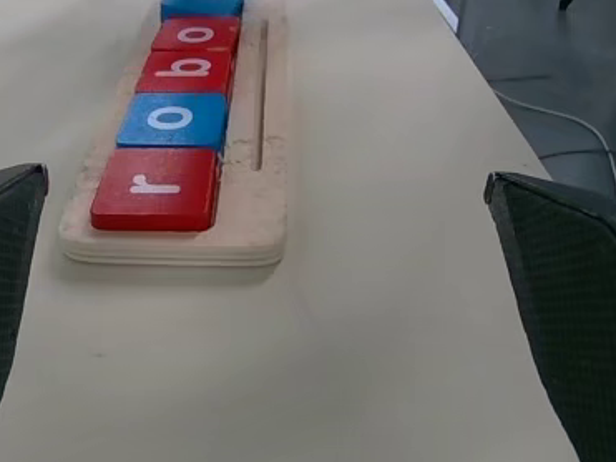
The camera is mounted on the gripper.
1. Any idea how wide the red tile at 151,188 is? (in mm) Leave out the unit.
32
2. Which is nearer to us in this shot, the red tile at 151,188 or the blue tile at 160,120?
red tile
